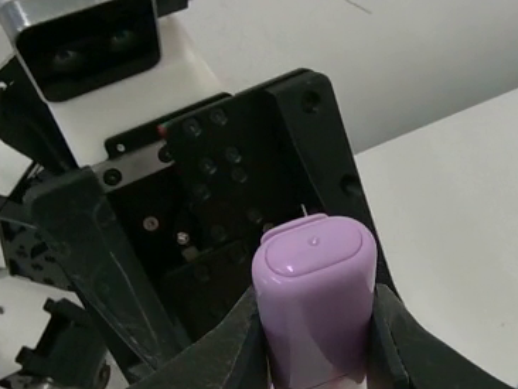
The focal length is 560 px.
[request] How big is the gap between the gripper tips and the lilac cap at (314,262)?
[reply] 1.9 inches
